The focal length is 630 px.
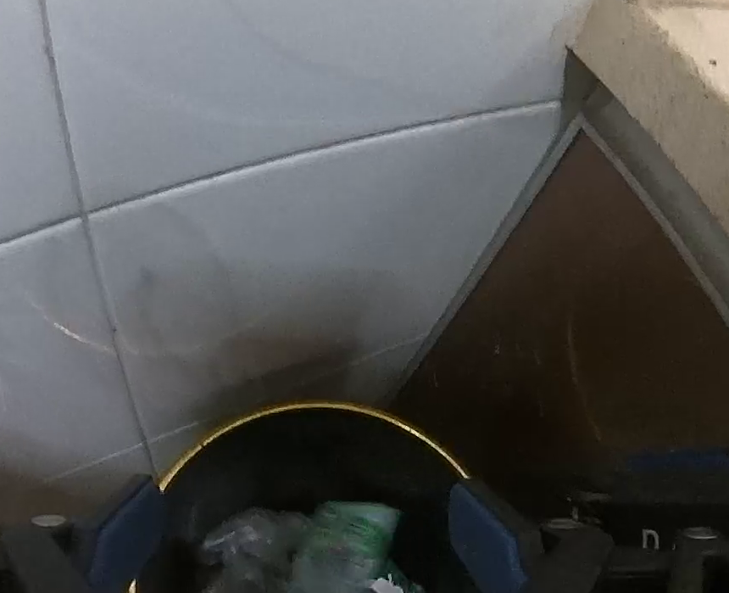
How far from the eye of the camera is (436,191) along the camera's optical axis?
0.29 metres

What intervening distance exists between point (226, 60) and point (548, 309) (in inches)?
9.24

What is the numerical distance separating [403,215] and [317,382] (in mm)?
172

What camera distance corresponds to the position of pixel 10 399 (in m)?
0.26

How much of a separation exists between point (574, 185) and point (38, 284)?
0.24m

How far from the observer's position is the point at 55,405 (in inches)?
11.24

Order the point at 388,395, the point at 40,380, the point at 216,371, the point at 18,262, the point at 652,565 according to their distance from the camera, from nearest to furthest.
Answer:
the point at 652,565
the point at 18,262
the point at 40,380
the point at 216,371
the point at 388,395

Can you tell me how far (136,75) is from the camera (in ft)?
0.53

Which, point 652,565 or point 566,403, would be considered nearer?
point 652,565

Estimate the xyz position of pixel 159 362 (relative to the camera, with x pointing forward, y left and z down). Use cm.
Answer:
(30.4, 10.1, 3.2)

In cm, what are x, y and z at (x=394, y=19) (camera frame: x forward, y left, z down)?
(19.1, -1.1, -8.9)

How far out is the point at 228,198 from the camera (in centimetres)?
22.7

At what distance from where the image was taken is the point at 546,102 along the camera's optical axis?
0.895 feet

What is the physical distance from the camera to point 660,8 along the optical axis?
0.694 ft

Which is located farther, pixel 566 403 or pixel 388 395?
pixel 388 395

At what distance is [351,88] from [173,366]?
17.5 centimetres

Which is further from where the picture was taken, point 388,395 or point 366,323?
point 388,395

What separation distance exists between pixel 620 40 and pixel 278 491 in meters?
0.36

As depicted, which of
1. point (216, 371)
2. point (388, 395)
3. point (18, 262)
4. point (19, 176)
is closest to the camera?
point (19, 176)

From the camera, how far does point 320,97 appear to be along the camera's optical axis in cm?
20.6

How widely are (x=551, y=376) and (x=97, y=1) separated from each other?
1.014ft

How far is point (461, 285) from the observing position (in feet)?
1.34

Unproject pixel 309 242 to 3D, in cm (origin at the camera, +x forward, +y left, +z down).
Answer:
(28.1, 2.4, -2.4)
